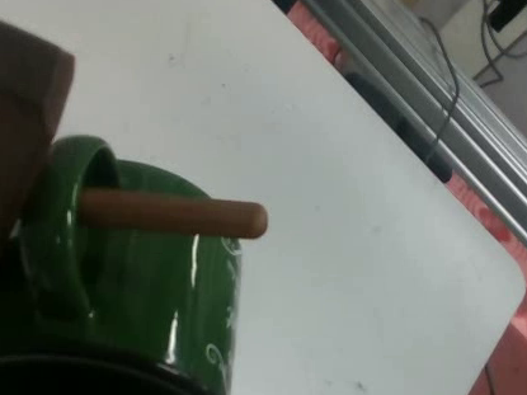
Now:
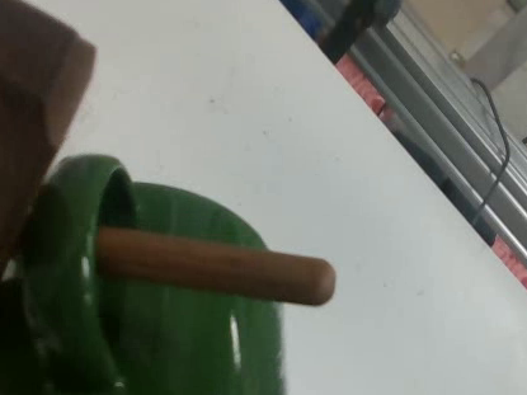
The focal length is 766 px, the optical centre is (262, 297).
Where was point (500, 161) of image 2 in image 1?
[451, 98]
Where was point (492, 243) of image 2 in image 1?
[447, 178]
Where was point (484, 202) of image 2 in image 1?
[437, 137]
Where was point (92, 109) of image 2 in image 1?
hidden
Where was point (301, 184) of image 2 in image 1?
[261, 133]
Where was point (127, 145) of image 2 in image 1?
[94, 106]
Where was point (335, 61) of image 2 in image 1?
[287, 10]
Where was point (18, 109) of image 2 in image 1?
[24, 111]
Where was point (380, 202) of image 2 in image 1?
[336, 146]
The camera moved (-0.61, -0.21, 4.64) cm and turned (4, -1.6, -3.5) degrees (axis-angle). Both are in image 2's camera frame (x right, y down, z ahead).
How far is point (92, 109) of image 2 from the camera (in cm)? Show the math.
Match in image 1: hidden, so can't triangulate
Depth by eye ≈ 51.5 cm
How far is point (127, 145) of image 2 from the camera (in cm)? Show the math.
Match in image 1: (94, 106)
Lens distortion: small
Without the rotation = (94, 106) rotated by (-4, 1.6, 3.5) degrees = (129, 154)
Shift in y = 154 - 145 = 9 px, too small to triangulate
Depth by eye ≈ 51.7 cm
